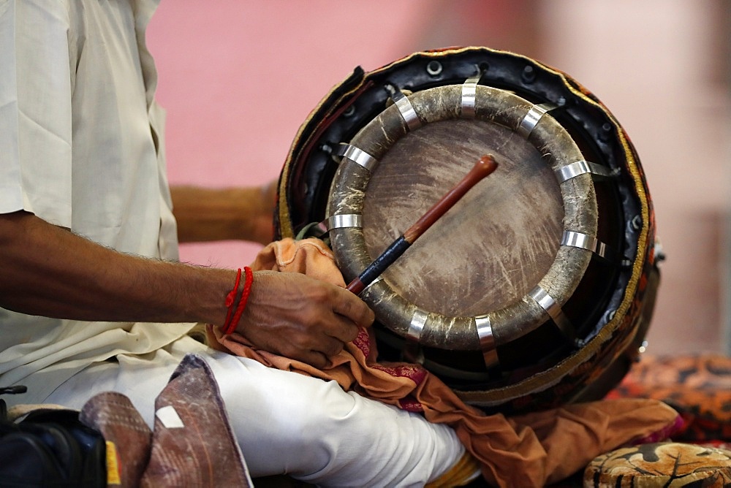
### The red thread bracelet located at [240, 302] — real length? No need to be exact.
~61 millimetres.

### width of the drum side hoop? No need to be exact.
~247 millimetres.

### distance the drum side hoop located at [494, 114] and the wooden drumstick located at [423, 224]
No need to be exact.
~126 millimetres.

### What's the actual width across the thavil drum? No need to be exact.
~387 millimetres.

